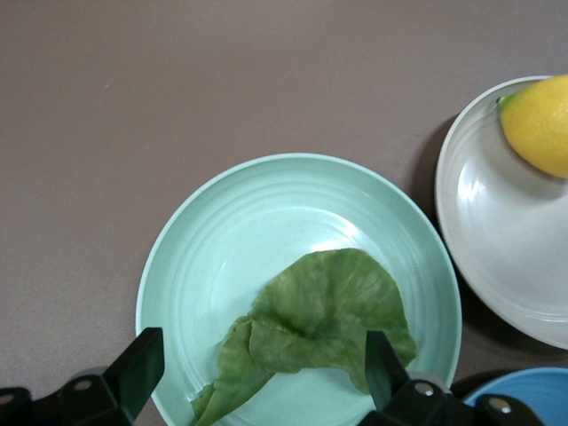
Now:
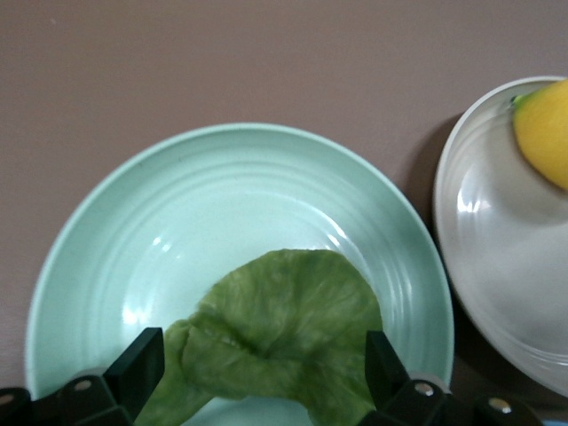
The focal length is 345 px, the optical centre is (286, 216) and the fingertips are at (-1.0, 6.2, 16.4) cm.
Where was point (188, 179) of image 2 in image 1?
[233, 204]
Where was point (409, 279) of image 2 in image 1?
[420, 264]
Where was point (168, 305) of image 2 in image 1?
[231, 305]
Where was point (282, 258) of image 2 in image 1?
[315, 259]
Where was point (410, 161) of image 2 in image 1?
[413, 164]
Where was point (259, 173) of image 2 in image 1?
[289, 191]
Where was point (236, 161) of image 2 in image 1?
[269, 184]
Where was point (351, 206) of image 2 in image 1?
[367, 210]
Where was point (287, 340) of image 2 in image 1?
[328, 323]
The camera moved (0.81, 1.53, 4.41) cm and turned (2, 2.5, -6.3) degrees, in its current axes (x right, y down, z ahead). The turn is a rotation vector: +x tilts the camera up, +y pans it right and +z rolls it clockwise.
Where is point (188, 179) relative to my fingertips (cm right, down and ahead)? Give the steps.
Match in image 1: (233, 204)
Lens distortion: small
With the camera's turn undone = (233, 204) rotated by (-2, -2.5, 6.3) degrees = (219, 209)
Disparity in x = 219 - 188 = 31 px
Pixels from centre = 219 - 286 = -67 px
Depth = (focal length * move right - pixels from centre * move ahead) / disparity = (345 * 0.81 - (-67) * 4.41) / 31 = (279.45 - (-295.47)) / 31 = 574.92 / 31 = 18.5 cm
Right of the camera = (x - centre x) * depth / focal length = (188 - 286) * 18.5 / 345 = -5.3 cm
Down from the camera = (y - centre y) * depth / focal length = (179 - 216) * 18.5 / 345 = -2.0 cm
Offset = (right, down, depth) - fingertips = (-5.3, -2.0, 18.5) - (-1.0, 6.2, 16.4) = (-4.3, -8.2, 2.1) cm
Would closing now pinch that exact spot? no
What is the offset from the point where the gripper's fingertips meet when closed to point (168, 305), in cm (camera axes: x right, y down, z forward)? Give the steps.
Match in image 1: (231, 305)
Lens distortion: small
With the camera's turn undone = (231, 305) rotated by (-2, -2.5, 6.3) degrees = (205, 311)
Disparity in x = 205 - 168 = 37 px
Pixels from centre = 205 - 286 = -81 px
Depth = (focal length * move right - pixels from centre * move ahead) / disparity = (345 * 0.81 - (-81) * 4.41) / 37 = (279.45 - (-357.21)) / 37 = 636.66 / 37 = 17.2 cm
Right of the camera = (x - centre x) * depth / focal length = (168 - 286) * 17.2 / 345 = -5.9 cm
Down from the camera = (y - centre y) * depth / focal length = (305 - 216) * 17.2 / 345 = 4.4 cm
Offset = (right, down, depth) - fingertips = (-5.9, 4.4, 17.2) - (-1.0, 6.2, 16.4) = (-4.9, -1.8, 0.8) cm
Would closing now pinch that exact spot? maybe
